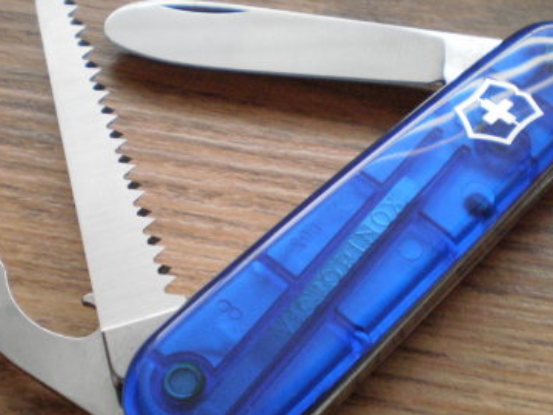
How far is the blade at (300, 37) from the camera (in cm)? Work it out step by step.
Edge pixels: (103, 25), (475, 62)
Actual size ≈ 5.1 cm
Size in pixels = √((475 - 103)² + (62 - 25)²) = 374 px
Focal length ≈ 1020 px
Depth = focal length · actual size / size in pixels = 1020 · 5.1 / 374 = 13.9 cm
